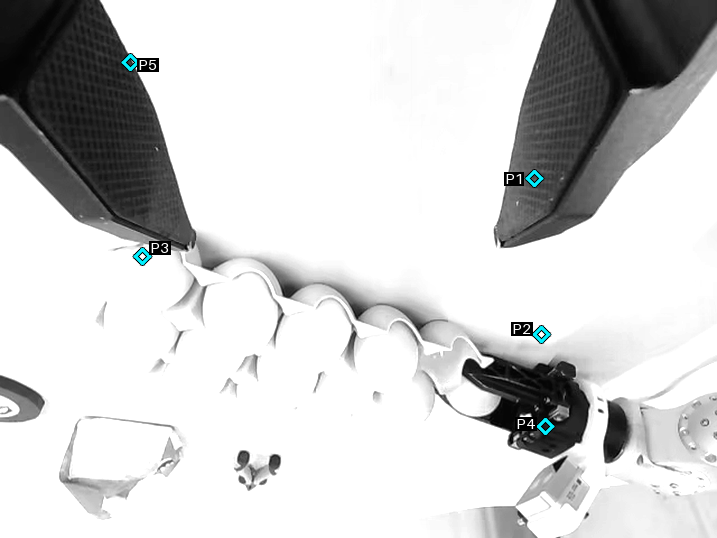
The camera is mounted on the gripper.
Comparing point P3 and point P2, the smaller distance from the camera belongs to point P3.
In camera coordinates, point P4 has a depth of 12.5 in.
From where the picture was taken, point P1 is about 3.1 in away.
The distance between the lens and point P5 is 3.0 in.
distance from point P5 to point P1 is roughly 2.9 in
